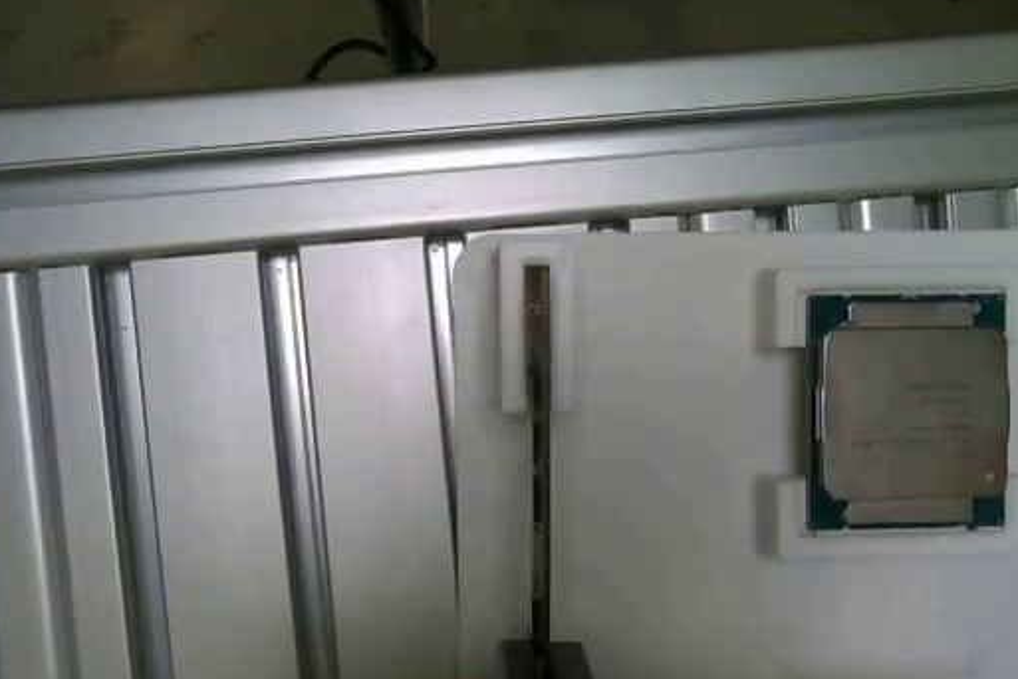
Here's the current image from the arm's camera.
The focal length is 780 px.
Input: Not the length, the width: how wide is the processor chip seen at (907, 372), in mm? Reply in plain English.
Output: Edge to edge, the processor chip seen at (907, 372) spans 44 millimetres.
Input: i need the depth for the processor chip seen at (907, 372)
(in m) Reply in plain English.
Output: From the viewpoint of this photo, the processor chip seen at (907, 372) is 0.169 metres away.
